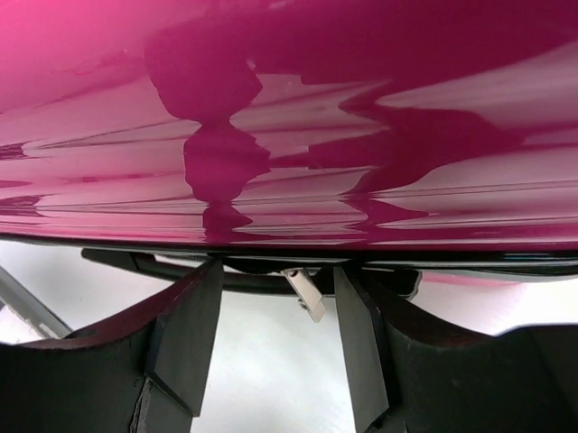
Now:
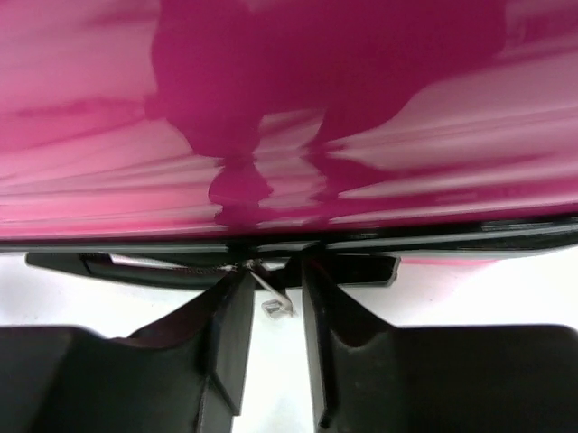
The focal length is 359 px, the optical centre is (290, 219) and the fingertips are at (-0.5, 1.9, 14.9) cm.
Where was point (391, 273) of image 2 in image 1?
[413, 288]
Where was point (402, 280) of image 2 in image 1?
[423, 295]
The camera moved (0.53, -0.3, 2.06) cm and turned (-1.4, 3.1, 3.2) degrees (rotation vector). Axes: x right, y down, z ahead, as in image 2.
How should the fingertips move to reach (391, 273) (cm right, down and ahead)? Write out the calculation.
Match in image 1: (413, 288)
Lens distortion: small
Corrected for the turn = (413, 288) rotated by (1.4, -3.1, -3.2) degrees = (395, 272)
Shift in x = 395 − 391 = 4 px, too small to triangulate
Estimated depth ≈ 14.8 cm
Right of the camera = (x − centre x) × depth / focal length = (391 − 290) × 14.8 / 359 = 4.2 cm
Down from the camera = (y − centre y) × depth / focal length = (273 − 219) × 14.8 / 359 = 2.2 cm
From the fingertips = (right, down, depth) − fingertips = (4.2, 2.2, 14.8) − (-0.5, 1.9, 14.9) = (4.7, 0.3, -0.1) cm
If I closed now, would that point be between the fingertips? maybe
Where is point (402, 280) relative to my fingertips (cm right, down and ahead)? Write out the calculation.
Match in image 1: (423, 295)
Lens distortion: small
Corrected for the turn = (423, 295) rotated by (1.4, -3.1, -3.2) degrees = (404, 278)
Shift in x = 404 − 402 = 2 px, too small to triangulate
Estimated depth ≈ 21.6 cm
Right of the camera = (x − centre x) × depth / focal length = (402 − 290) × 21.6 / 359 = 6.7 cm
Down from the camera = (y − centre y) × depth / focal length = (280 − 219) × 21.6 / 359 = 3.7 cm
From the fingertips = (right, down, depth) − fingertips = (6.7, 3.7, 21.6) − (-0.5, 1.9, 14.9) = (7.2, 1.8, 6.7) cm
If I closed now, would that point be between the fingertips? no
